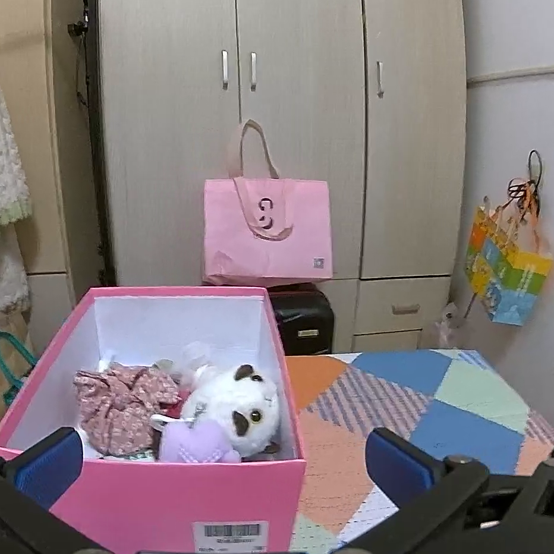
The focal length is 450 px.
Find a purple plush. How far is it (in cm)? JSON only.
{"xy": [202, 443], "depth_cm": 32.3}
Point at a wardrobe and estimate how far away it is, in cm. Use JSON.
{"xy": [344, 56], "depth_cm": 100.5}
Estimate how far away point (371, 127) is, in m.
1.10
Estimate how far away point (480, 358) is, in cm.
57.5
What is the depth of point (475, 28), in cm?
95.5
